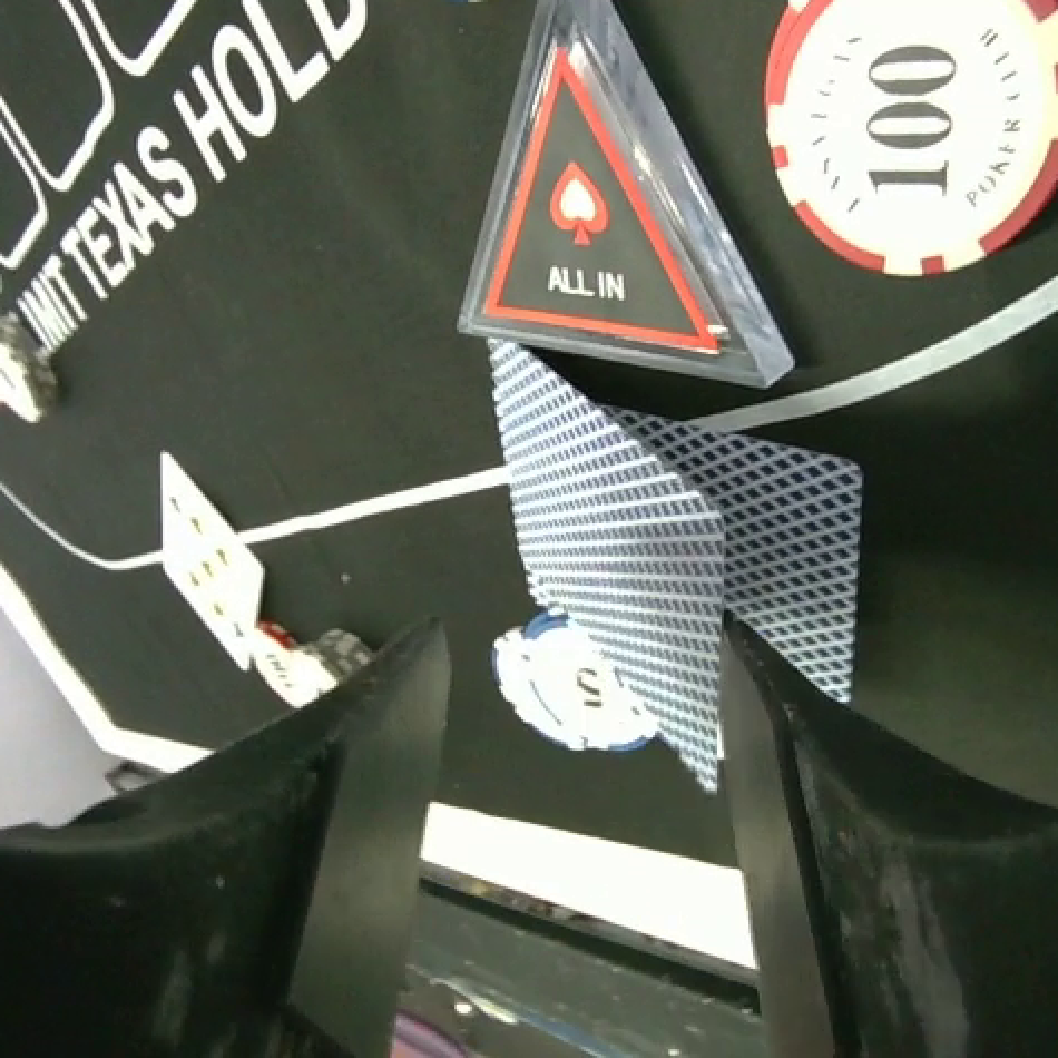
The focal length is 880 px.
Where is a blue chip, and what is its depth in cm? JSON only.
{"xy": [569, 687], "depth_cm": 22.8}
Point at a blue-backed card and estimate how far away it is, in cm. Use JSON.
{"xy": [622, 549], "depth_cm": 18.1}
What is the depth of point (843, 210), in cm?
12.0
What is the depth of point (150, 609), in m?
0.437
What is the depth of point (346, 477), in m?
0.256
